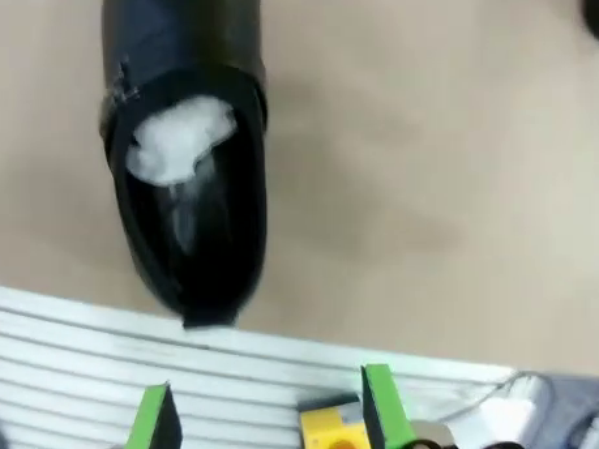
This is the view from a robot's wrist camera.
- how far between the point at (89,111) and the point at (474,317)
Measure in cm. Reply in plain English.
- Estimated: 32.1cm.
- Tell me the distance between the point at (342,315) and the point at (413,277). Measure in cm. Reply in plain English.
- About 5.9cm, straight-line.
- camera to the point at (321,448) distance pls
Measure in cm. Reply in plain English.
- Approximately 46.6cm.
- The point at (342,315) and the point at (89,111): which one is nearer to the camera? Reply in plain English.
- The point at (89,111) is nearer.
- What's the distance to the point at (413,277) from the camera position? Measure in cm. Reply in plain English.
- The camera is 34.0cm from the point at (413,277).
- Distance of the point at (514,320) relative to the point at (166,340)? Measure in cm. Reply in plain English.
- My estimate is 33.6cm.
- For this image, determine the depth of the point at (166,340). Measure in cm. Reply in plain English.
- That's 46.1cm.
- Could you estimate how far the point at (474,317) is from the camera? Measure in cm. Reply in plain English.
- About 36.4cm from the camera.
